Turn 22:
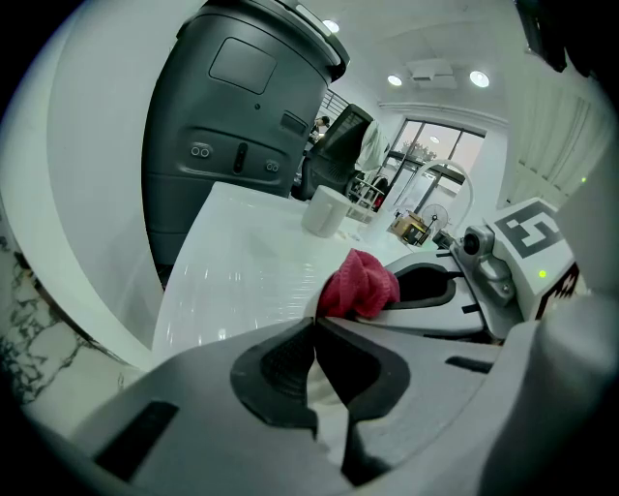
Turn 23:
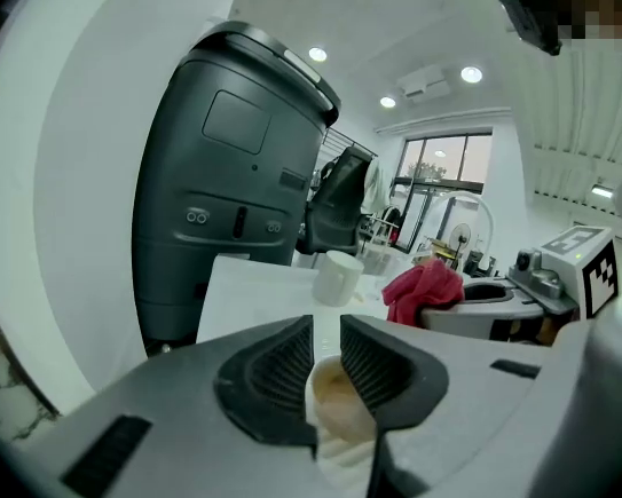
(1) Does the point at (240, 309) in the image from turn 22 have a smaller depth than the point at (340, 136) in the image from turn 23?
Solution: Yes
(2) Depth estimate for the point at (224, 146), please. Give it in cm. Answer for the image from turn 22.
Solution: Approximately 33 cm
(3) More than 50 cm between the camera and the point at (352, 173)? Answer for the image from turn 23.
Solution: Yes
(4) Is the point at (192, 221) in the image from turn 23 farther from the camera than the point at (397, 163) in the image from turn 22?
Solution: No
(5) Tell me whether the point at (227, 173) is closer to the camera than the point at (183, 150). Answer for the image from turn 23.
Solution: No
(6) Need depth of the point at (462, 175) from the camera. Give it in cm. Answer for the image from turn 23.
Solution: Approximately 368 cm
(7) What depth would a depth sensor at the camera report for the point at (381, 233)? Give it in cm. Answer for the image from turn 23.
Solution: Approximately 391 cm
